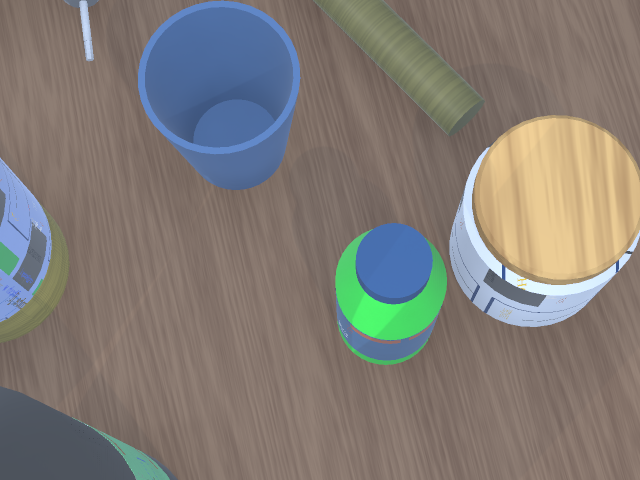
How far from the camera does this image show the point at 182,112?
2.053 ft

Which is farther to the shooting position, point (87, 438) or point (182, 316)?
point (182, 316)

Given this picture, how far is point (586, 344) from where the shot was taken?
626 mm

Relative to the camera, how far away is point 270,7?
669 millimetres

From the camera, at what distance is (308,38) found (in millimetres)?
665

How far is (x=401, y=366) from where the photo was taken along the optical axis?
2.051ft

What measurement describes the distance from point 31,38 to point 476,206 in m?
0.265

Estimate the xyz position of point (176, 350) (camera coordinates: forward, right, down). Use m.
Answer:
(0.629, -0.069, 0.053)

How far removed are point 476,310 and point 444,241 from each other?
0.037 metres

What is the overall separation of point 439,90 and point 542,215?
4.71 inches

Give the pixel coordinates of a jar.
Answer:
(545, 220)

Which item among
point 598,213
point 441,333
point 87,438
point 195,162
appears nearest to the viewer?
point 87,438

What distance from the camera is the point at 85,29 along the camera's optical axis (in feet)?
2.149

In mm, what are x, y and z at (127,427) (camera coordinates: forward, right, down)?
(621, -91, 89)

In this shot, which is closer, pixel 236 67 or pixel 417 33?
pixel 236 67

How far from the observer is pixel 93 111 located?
0.658 meters

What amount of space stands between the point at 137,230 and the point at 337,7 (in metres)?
0.148

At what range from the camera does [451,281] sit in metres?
0.634
